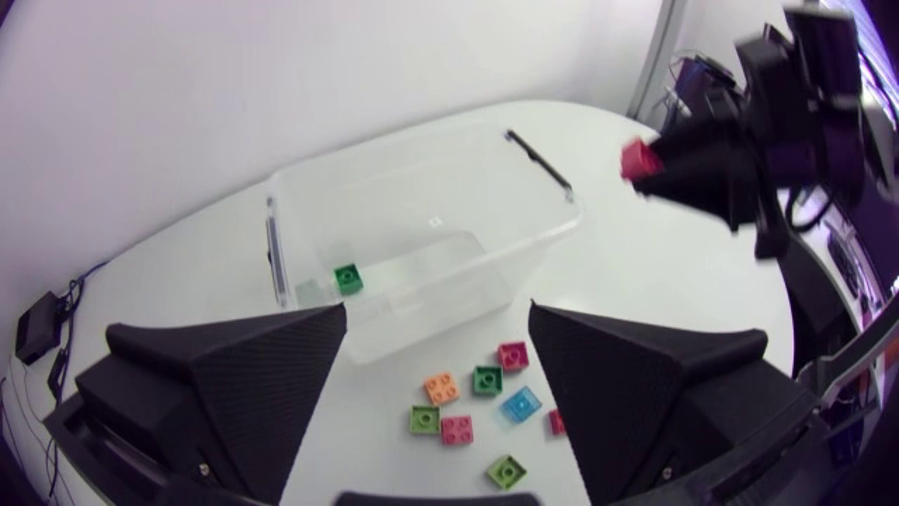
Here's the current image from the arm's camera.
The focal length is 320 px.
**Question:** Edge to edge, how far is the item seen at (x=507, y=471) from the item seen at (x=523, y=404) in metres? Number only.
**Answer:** 0.04

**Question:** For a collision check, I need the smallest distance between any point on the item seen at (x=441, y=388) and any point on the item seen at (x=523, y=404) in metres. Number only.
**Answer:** 0.05

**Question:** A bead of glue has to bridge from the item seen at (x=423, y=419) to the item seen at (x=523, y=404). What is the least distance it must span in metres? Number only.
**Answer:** 0.07

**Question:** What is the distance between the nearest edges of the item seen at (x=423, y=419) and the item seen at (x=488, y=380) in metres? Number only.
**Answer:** 0.04

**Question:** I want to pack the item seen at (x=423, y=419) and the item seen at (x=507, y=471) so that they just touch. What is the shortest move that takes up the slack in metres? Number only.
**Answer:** 0.07

